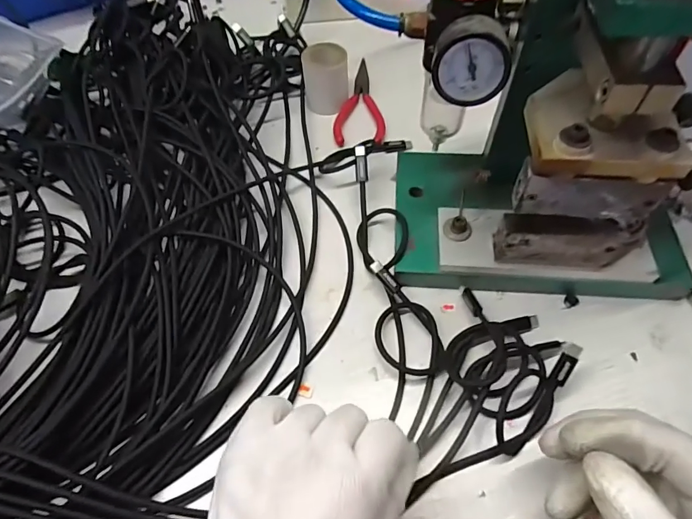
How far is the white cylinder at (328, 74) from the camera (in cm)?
41.4
